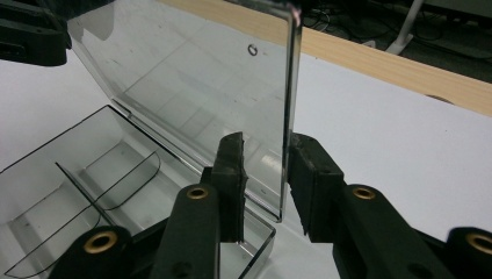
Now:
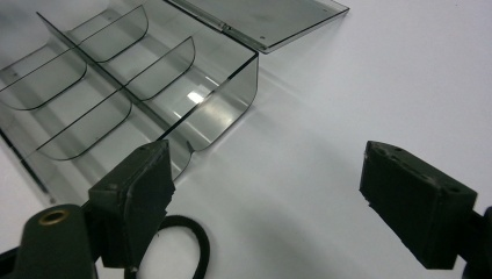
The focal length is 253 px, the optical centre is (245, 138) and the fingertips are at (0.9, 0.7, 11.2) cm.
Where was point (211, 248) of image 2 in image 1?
out of view
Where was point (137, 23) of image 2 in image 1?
[152, 162]
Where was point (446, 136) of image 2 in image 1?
out of view
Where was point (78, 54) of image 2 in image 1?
[92, 203]
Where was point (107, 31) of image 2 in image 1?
[126, 180]
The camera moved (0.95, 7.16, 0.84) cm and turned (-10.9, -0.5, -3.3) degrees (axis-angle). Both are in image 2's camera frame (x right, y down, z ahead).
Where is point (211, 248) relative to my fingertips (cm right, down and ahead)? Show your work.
Same point in image 1: out of view, so can't triangulate
Depth ≈ 13.6 cm
Right of the camera = (x - centre x) × depth / focal length = (211 - 245) × 13.6 / 253 = -1.8 cm
Down from the camera = (y - centre y) × depth / focal length = (248 - 138) × 13.6 / 253 = 5.9 cm
From the fingertips = (right, down, depth) - fingertips = (-1.8, 5.9, 13.6) - (0.9, 0.7, 11.2) = (-2.7, 5.2, 2.4) cm
Between the fingers? no
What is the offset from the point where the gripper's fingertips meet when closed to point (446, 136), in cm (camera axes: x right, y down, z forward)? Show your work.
Same point in image 1: out of view, so can't triangulate
Depth ≈ 16.2 cm
Right of the camera = (x - centre x) × depth / focal length = (446 - 245) × 16.2 / 253 = 12.9 cm
Down from the camera = (y - centre y) × depth / focal length = (136 - 138) × 16.2 / 253 = -0.1 cm
From the fingertips = (right, down, depth) - fingertips = (12.9, -0.1, 16.2) - (0.9, 0.7, 11.2) = (12.0, -0.8, 5.0) cm
Between the fingers? no
